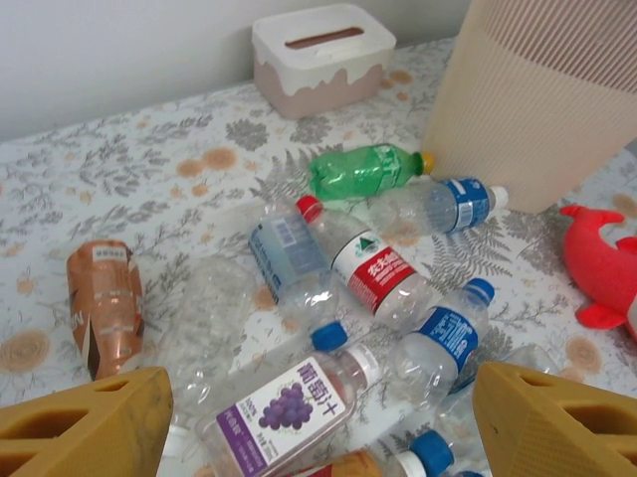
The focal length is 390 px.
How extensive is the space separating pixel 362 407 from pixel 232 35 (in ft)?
1.75

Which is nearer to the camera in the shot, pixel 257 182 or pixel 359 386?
pixel 359 386

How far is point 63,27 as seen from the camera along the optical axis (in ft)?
1.50

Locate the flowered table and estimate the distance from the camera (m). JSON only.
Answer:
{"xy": [149, 149], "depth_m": 0.498}

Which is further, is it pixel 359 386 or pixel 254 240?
pixel 254 240

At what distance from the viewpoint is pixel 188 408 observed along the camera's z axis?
313 mm

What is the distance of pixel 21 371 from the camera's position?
0.34 meters

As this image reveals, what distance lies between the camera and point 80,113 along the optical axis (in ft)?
1.79

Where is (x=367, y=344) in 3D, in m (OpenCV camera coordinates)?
(0.055, 0.108, 0.399)

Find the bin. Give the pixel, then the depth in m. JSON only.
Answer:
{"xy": [538, 99], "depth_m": 0.383}

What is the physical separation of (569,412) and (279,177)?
1.505ft

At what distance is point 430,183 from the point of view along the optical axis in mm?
459

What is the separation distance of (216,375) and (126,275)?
0.389 feet

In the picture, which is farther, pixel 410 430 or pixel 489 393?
pixel 410 430

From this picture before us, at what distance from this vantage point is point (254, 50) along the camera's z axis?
550 millimetres

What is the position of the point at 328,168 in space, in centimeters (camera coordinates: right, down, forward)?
(1.7, -8.2, 45.6)

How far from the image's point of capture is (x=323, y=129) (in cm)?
56.7

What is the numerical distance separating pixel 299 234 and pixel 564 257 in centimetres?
33.8

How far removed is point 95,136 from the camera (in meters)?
0.50
